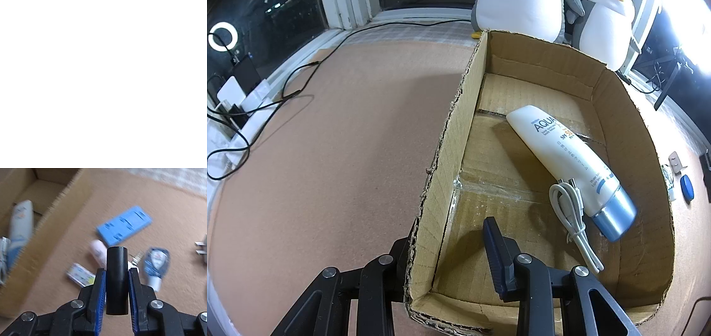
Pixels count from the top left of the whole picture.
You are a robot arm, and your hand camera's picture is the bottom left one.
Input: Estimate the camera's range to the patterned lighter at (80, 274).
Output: Approx. 20.4 centimeters
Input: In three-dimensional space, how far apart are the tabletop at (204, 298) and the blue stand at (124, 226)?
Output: Approx. 14.9 centimeters
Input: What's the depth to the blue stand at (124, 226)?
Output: Approx. 22.9 centimeters
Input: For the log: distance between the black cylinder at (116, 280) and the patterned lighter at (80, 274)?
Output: Approx. 9.9 centimeters
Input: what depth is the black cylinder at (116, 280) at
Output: Approx. 11.3 centimeters
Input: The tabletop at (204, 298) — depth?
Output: Approx. 17.3 centimeters
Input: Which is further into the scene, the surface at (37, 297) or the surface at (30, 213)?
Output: The surface at (30, 213)
